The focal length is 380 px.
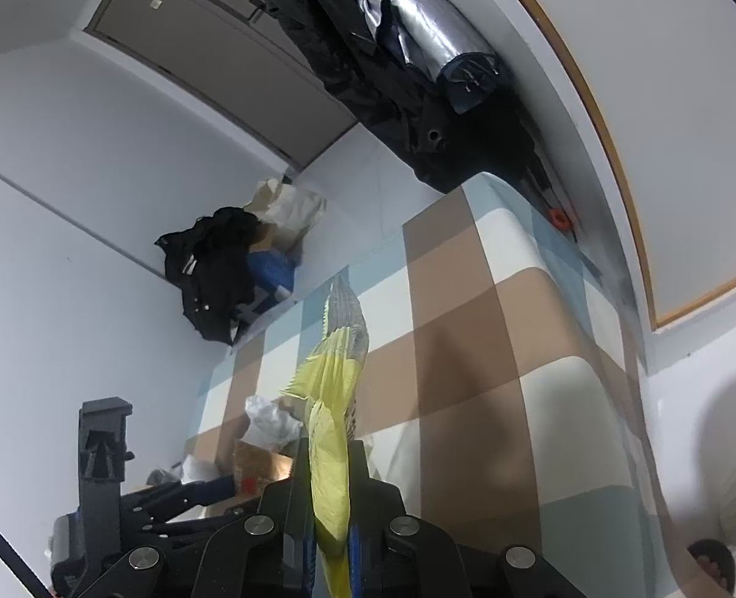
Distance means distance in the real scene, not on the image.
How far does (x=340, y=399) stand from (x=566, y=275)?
227mm

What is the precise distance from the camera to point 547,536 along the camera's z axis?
0.116 meters

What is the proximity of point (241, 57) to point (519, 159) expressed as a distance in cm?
224.2

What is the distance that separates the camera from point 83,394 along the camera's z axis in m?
0.886

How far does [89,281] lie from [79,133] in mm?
882

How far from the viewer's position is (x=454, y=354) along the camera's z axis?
208 mm

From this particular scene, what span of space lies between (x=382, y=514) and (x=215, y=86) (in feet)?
8.655

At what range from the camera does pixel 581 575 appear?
0.095 meters

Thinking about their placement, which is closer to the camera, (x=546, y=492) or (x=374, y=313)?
(x=546, y=492)

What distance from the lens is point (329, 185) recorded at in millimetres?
1905

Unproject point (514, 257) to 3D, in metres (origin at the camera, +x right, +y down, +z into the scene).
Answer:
(0.087, -0.026, 0.211)

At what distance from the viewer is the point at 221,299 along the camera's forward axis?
115.9cm

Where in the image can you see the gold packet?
(256,464)

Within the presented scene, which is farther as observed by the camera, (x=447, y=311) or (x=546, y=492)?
(x=447, y=311)

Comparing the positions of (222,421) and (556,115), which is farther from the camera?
(222,421)

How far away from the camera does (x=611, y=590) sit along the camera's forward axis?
8.3cm

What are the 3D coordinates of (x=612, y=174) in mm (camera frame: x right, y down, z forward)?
(197, -107, 244)

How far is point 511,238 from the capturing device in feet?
0.725
